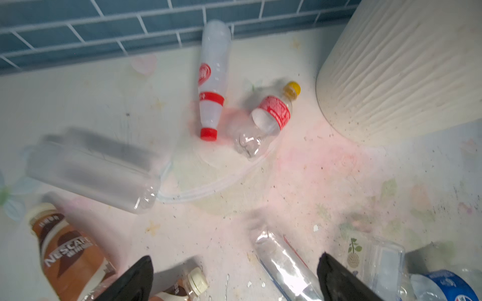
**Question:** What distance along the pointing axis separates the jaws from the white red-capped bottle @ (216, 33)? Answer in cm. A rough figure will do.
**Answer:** 32 cm.

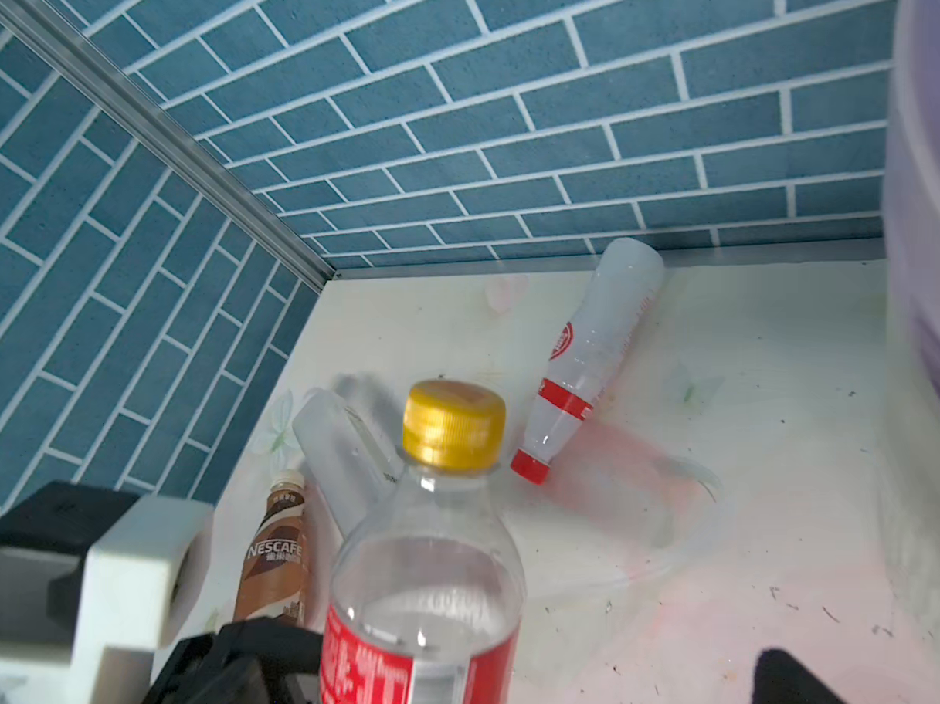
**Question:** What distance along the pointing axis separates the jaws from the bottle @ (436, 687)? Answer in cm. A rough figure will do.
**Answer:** 3 cm.

